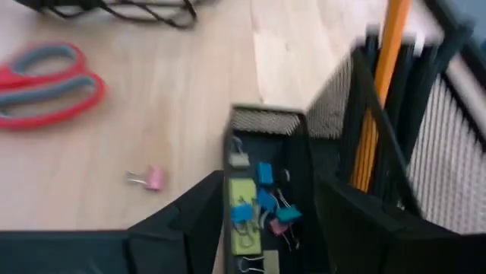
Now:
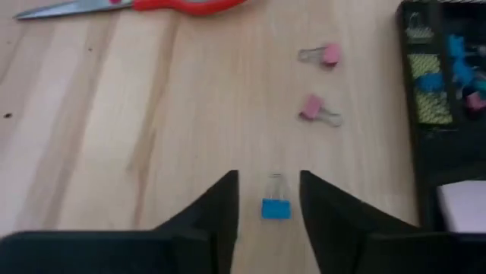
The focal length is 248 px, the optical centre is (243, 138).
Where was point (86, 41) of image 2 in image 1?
out of view
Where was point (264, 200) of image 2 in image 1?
out of view
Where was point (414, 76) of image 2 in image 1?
[231, 204]
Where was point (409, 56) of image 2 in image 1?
[230, 179]
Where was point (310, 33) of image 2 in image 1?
[141, 152]
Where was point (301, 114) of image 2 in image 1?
hidden
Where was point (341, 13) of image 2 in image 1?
[176, 132]
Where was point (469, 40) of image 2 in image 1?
[277, 166]
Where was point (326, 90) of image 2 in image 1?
hidden
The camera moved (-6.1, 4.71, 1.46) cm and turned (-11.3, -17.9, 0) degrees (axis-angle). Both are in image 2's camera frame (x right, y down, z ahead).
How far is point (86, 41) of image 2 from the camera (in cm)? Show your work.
In image 1: out of view, so can't triangulate
Depth by eye ≈ 17.9 cm
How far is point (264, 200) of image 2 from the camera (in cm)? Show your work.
In image 1: out of view, so can't triangulate
Depth by eye ≈ 13.5 cm
